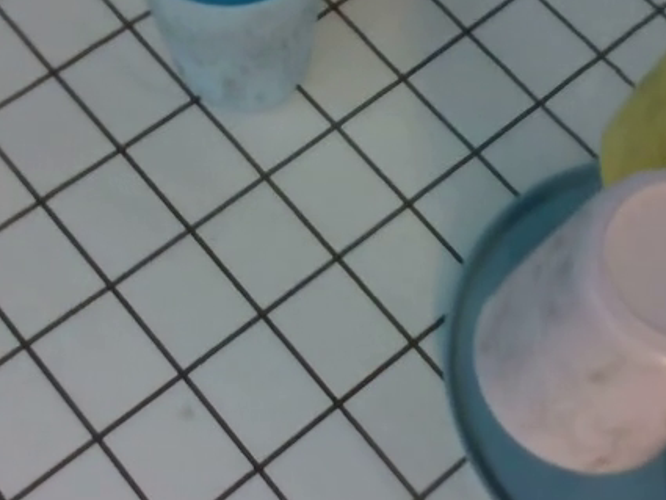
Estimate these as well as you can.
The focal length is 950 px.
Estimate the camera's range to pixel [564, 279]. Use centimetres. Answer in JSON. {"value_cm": 25.7}
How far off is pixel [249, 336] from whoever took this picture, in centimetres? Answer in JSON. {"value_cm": 38.4}
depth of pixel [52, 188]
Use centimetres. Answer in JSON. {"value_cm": 40.7}
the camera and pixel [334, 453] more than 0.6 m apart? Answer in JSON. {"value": false}
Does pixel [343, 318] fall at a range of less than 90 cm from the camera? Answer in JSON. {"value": true}
